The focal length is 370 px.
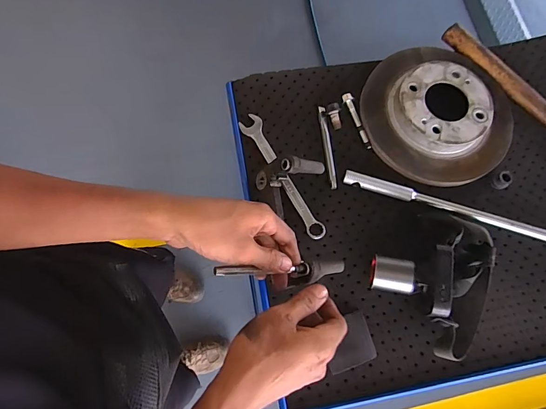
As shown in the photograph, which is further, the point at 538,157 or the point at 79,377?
the point at 538,157

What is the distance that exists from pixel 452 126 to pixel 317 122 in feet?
0.627

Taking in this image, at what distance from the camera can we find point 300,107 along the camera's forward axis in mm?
562

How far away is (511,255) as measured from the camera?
51.1 cm

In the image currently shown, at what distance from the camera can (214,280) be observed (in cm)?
145.5

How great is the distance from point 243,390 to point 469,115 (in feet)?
1.548

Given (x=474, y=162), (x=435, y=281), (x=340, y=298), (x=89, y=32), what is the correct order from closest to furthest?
(x=435, y=281) < (x=340, y=298) < (x=474, y=162) < (x=89, y=32)

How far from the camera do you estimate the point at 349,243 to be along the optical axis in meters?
0.504

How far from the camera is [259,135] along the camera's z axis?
53.8 centimetres

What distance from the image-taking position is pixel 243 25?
194.5 cm

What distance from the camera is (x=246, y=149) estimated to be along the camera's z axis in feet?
1.763

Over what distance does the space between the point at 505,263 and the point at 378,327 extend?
205 mm

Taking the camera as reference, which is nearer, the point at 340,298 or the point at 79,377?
the point at 79,377

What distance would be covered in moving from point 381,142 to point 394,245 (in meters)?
0.154

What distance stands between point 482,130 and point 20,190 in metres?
0.568

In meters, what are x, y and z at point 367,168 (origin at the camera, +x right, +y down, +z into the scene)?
(0.137, -0.053, 0.534)

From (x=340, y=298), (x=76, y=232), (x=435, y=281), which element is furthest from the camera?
(x=340, y=298)

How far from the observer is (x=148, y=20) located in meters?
2.103

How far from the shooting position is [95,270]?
468mm

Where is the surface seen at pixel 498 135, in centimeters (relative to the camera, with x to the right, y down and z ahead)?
(33.4, -10.2, 54.5)

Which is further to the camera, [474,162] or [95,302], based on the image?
[474,162]

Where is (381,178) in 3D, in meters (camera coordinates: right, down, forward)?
(0.155, -0.037, 0.526)

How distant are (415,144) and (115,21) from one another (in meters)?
2.139
